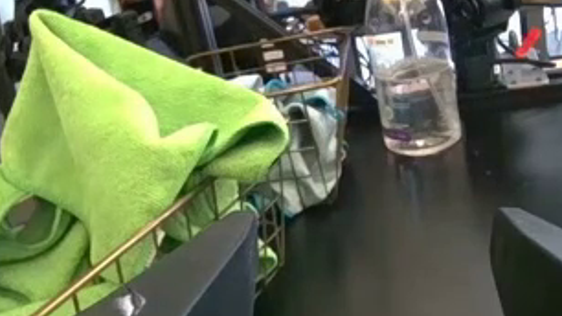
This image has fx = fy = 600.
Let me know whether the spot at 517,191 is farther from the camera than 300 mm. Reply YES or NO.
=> YES
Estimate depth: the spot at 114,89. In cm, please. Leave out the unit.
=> 37.4
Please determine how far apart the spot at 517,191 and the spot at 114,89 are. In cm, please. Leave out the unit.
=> 34.6
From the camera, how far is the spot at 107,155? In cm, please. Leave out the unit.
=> 35.7
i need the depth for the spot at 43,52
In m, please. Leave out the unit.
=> 0.375
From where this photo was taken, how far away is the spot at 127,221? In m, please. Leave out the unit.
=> 0.333
